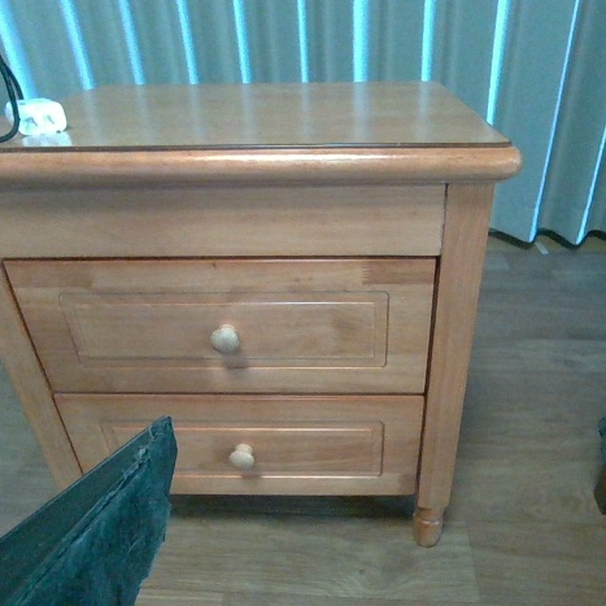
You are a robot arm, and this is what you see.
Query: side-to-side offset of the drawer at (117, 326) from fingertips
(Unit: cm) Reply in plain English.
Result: Looks like 21.3cm left.
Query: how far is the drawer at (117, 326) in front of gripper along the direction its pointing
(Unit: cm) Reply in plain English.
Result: About 32.8cm, forward only.
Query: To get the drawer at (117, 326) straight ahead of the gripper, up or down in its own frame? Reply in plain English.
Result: You'd move down.
